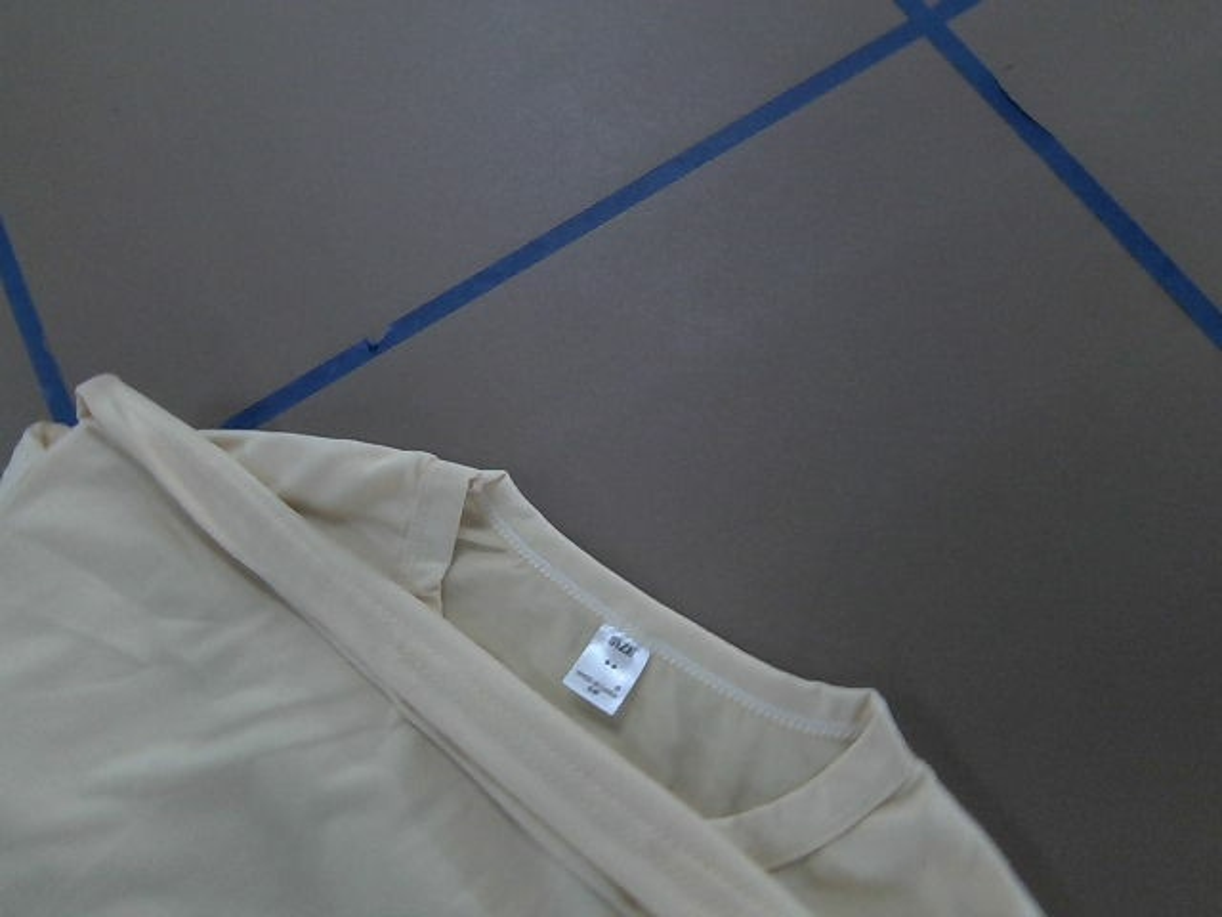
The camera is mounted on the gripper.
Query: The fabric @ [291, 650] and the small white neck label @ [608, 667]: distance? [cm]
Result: About 11.7 cm, straight-line.
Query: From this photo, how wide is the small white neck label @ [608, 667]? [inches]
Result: About 0.8 in, judging by the image.
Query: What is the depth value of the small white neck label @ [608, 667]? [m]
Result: I'd say 0.304 m.
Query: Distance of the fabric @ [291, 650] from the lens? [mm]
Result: Its depth is about 322 mm.
